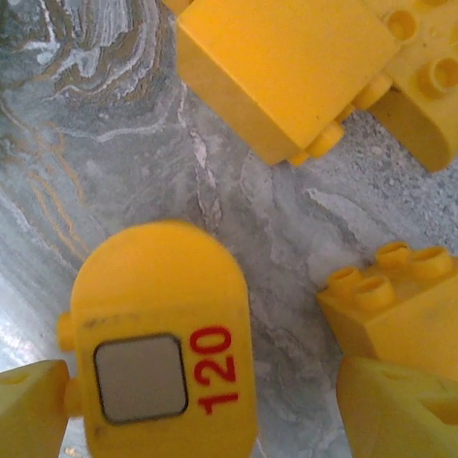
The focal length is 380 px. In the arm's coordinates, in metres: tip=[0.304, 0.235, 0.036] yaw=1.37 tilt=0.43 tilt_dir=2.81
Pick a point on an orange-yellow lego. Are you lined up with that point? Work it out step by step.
Orange-yellow lego: pixel (425, 310)
Going straight down, the gripper lands at: (205, 376)
Offset right in the picture ≈ 0.052 m
Offset up in the picture ≈ 0.017 m
Picture right, in the arm's axes = (cos(yaw), sin(yaw)) = (cos(1.37), sin(1.37)) = (0.199, 0.980)
Picture up, in the arm's axes = (-sin(yaw), cos(yaw)) = (-0.980, 0.199)
Move = offset right × picture right + offset up × picture up = 0.052 × (0.199, 0.980) + 0.017 × (-0.980, 0.199) = (-0.006, 0.054) m
Goal = tip + move = (0.304, 0.235) + (-0.006, 0.054) = (0.298, 0.289) m
Length of the move = √((-0.006)² + 0.054²) = 0.054 m
Lined up (within 0.02 m)? 0.054 ≥ 0.02, so no
